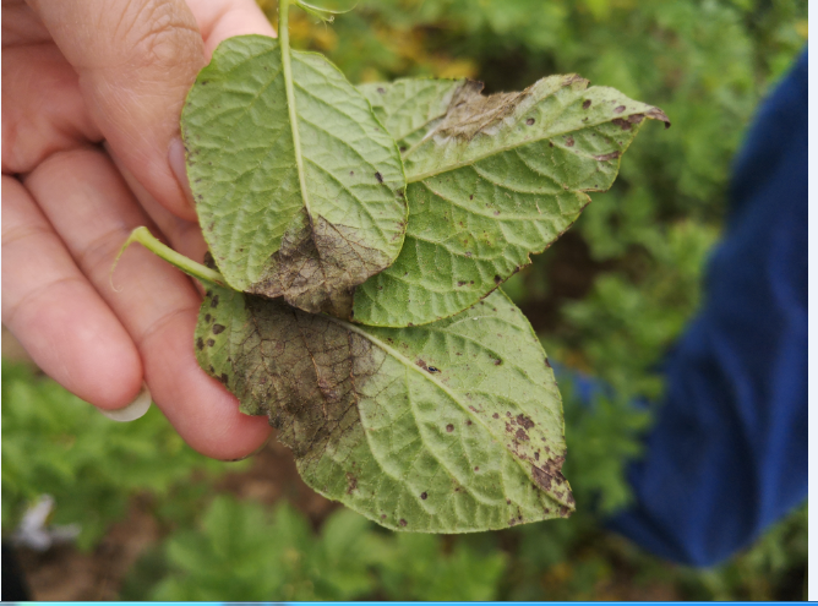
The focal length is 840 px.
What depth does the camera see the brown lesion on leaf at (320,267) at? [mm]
160
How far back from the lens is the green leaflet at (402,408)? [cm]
16
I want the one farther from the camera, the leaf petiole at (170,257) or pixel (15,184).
pixel (15,184)
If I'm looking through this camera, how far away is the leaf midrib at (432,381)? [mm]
164
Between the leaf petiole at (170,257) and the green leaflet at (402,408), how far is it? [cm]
5
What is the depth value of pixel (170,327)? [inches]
8
